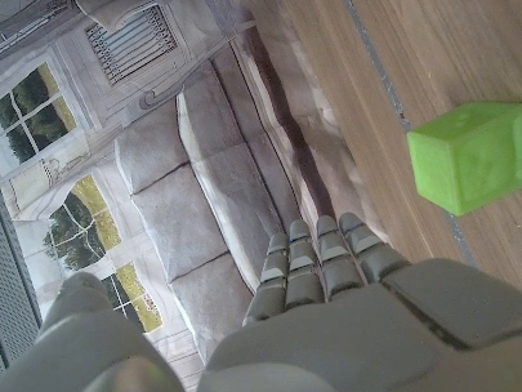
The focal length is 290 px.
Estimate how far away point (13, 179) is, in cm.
73.3
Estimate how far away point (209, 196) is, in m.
0.58
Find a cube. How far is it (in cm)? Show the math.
Pixel: (471, 156)
Endpoints: (454, 109), (495, 199)
Apparent size = √((495 − 454)² + (199 − 109)²) = 99 px
True size ≈ 7.0 cm
Depth = focal length × true size ÷ apparent size = 290 × 7.0 ÷ 99 = 20.5 cm
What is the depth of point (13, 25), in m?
0.74
